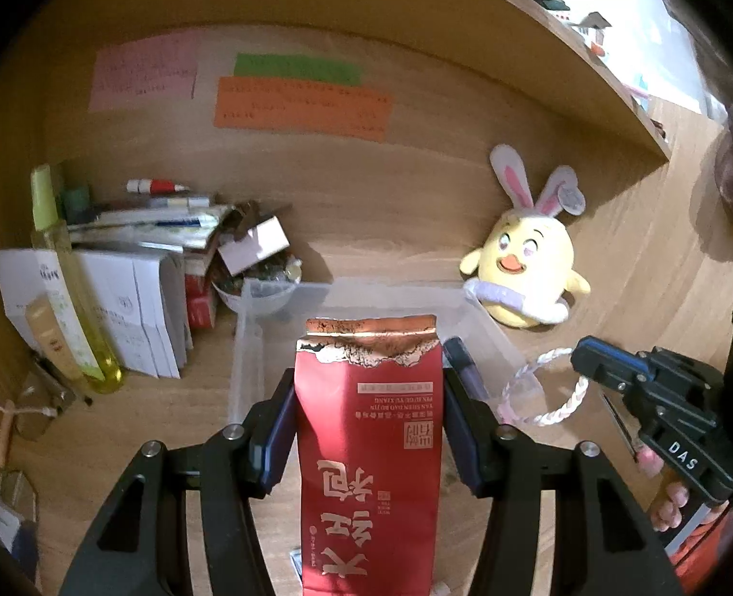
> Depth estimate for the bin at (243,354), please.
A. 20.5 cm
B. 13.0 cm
A
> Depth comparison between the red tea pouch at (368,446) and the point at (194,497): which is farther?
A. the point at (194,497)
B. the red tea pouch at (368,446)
A
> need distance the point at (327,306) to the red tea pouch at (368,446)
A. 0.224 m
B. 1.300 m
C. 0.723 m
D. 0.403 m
A
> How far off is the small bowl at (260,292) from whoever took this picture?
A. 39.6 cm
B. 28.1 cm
B
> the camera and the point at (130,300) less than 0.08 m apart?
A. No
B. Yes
A
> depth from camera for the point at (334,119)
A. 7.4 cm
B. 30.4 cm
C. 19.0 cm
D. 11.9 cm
B
